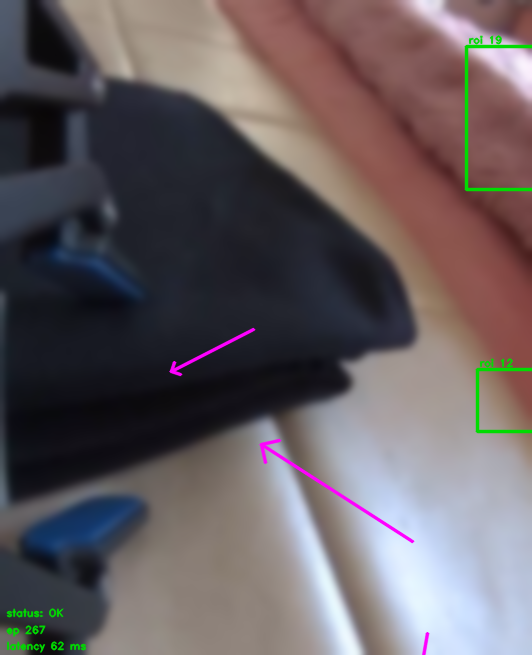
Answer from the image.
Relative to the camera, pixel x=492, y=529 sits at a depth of 198 mm.
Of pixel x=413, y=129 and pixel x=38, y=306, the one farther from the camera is pixel x=413, y=129.
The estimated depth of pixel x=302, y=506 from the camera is 175 mm.
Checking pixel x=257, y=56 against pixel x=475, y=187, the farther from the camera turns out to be pixel x=257, y=56.
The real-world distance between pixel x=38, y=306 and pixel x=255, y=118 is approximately 295 mm.
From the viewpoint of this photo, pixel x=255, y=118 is 400 mm away.
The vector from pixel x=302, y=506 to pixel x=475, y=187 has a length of 302 mm.
